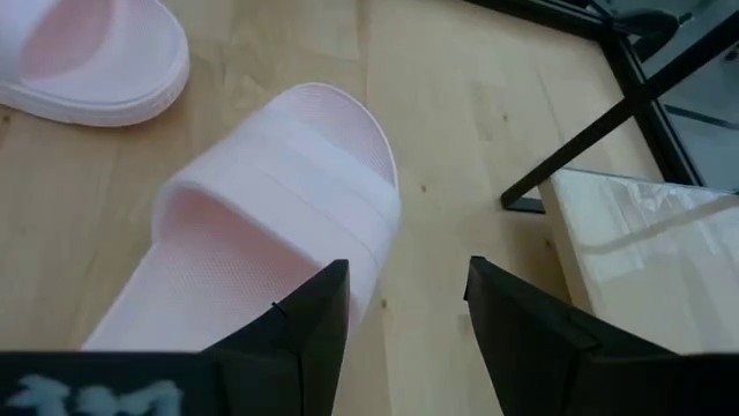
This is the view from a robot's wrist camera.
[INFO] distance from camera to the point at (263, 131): 169 millimetres.
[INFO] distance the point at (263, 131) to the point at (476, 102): 202 millimetres.
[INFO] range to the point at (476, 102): 310 millimetres.
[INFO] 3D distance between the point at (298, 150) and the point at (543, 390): 134 millimetres.
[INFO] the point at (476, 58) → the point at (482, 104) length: 56 millimetres.
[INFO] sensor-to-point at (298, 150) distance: 168 millimetres.
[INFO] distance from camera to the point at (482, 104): 310 millimetres.
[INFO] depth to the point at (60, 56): 181 millimetres.
